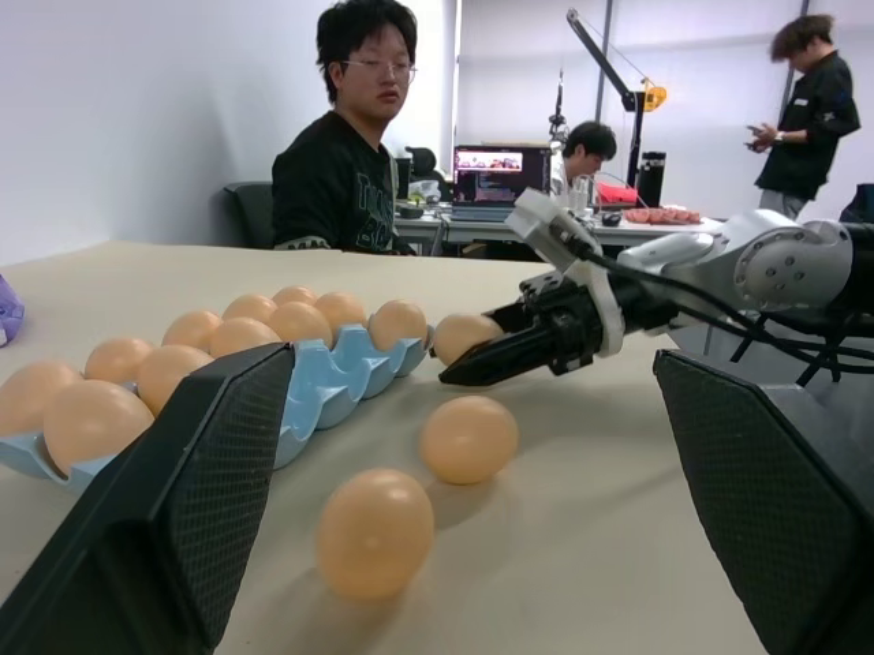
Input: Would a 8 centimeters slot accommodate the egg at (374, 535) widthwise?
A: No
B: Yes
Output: B
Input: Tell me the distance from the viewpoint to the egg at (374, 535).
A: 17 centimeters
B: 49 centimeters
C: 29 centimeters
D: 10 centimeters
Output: A
